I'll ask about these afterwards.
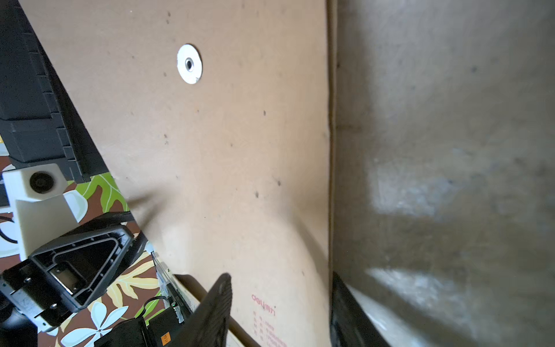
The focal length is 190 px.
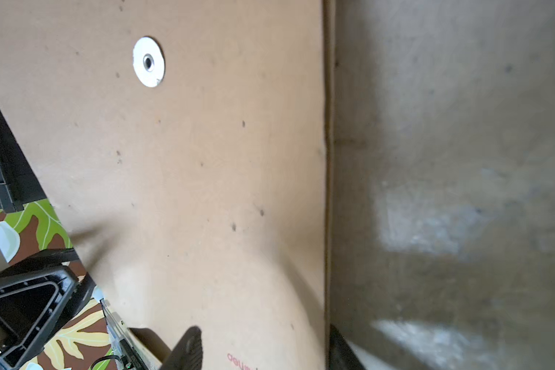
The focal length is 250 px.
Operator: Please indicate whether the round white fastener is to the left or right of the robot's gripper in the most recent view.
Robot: Left
